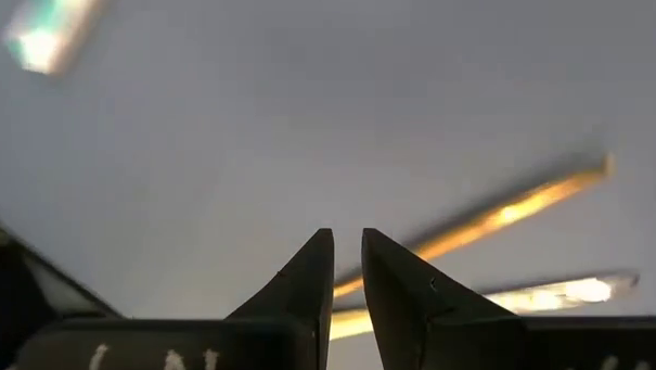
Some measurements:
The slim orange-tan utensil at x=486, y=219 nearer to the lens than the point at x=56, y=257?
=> Yes.
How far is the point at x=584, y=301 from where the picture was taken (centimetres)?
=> 16.6 centimetres.
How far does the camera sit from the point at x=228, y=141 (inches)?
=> 6.5 inches.
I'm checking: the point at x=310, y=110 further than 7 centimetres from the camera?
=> Yes.
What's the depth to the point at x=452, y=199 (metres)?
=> 0.153 metres.
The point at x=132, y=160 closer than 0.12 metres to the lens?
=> No.
